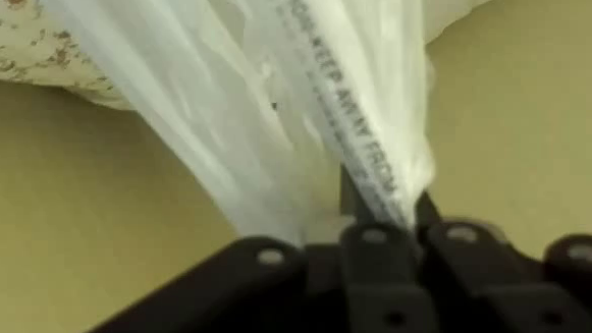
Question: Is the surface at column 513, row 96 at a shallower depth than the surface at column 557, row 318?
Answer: No

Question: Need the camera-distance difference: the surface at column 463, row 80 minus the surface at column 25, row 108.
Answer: 0.3 metres

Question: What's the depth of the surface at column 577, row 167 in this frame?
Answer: 1.5 metres

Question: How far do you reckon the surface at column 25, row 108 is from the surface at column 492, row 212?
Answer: 1.0 metres

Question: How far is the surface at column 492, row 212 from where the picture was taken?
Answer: 1.6 metres

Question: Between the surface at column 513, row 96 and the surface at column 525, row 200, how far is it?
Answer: 0.2 metres

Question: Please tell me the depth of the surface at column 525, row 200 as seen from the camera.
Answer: 1.6 metres

